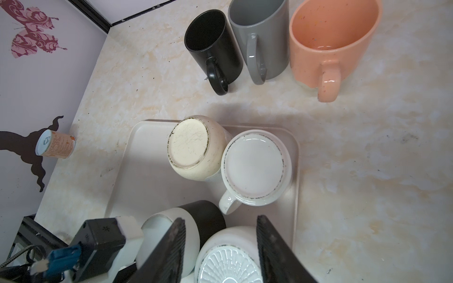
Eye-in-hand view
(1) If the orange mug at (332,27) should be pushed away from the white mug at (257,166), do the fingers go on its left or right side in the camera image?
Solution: left
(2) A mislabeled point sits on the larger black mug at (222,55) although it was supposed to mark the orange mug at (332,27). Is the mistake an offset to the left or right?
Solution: left
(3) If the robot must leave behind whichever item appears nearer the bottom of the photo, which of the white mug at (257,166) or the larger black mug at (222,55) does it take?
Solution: the larger black mug
